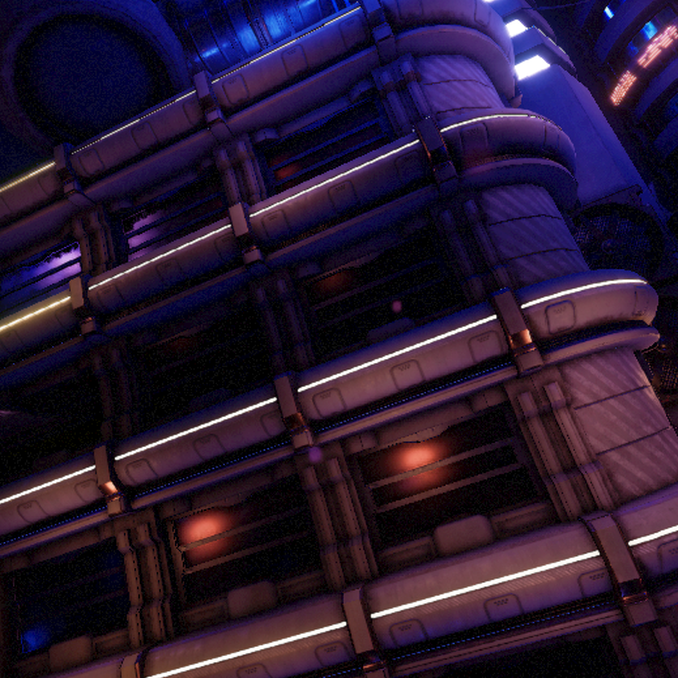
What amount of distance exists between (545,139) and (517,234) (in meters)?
2.59

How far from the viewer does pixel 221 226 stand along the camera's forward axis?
11061mm

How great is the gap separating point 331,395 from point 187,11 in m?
26.3

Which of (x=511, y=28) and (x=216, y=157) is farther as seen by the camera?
(x=511, y=28)

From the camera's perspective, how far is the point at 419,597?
7404 mm

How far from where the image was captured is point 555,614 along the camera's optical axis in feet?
23.2

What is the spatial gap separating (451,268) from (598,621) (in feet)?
25.3

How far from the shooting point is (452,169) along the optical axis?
9.77 meters

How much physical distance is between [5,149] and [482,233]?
19972 millimetres

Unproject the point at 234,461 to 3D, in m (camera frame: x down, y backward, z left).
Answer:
(2.86, -9.59, 2.38)

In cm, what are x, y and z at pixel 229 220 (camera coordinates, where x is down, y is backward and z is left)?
(-297, -1108, 275)

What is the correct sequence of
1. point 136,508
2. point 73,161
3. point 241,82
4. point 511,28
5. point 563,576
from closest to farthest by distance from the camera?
point 563,576
point 136,508
point 241,82
point 73,161
point 511,28

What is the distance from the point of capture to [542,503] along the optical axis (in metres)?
8.15

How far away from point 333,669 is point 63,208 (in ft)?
47.3

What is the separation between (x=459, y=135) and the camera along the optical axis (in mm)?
9908

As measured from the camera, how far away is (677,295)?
48.8ft

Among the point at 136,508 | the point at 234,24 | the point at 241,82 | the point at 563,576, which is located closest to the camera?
the point at 563,576

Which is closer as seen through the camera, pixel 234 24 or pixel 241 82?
pixel 241 82

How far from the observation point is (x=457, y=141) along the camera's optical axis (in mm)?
9914

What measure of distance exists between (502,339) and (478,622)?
5382 mm

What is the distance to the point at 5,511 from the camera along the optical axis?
10.5m

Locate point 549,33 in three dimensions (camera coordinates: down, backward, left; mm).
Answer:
(-16237, -23067, -11335)

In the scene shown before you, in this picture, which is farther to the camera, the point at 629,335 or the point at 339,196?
the point at 339,196
